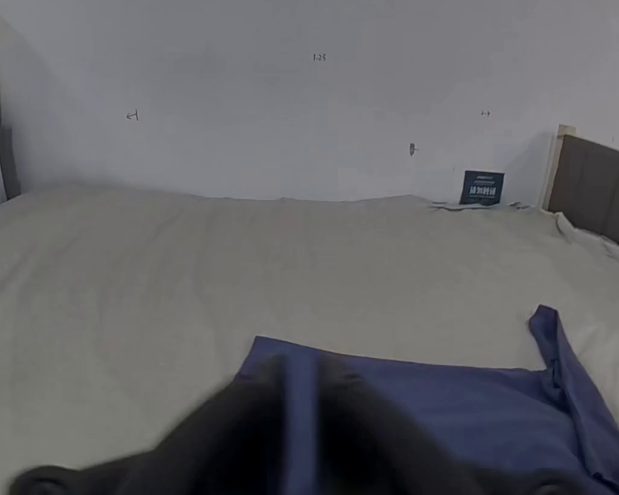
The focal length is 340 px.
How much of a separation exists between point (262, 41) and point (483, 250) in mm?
892

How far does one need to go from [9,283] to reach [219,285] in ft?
1.46

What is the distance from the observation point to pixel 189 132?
1.06 meters

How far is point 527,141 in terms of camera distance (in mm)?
1096

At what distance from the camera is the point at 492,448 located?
1.113 feet

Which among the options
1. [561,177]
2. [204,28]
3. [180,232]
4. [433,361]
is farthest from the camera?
[561,177]

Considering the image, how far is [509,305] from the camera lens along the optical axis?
1.943 ft

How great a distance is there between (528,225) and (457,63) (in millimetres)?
586

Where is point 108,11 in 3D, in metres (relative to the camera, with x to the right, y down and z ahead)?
(-0.695, -0.793, 0.846)

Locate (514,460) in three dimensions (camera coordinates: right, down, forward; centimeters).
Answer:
(24.5, 26.5, 31.9)

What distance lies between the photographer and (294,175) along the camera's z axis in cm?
113.7

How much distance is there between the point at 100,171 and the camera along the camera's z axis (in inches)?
43.61

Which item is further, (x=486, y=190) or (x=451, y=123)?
(x=486, y=190)

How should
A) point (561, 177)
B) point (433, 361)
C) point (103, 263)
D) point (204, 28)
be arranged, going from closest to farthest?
point (433, 361), point (103, 263), point (204, 28), point (561, 177)

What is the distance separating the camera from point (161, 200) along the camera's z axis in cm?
100.6

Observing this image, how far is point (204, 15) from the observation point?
34.88 inches

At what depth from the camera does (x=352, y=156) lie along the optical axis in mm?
1115

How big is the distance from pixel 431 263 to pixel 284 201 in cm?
51.3

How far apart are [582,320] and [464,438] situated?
39.4cm

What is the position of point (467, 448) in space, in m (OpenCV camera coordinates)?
(0.189, 0.247, 0.344)

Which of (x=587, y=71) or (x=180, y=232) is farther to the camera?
(x=587, y=71)

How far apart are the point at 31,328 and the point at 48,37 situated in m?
1.13
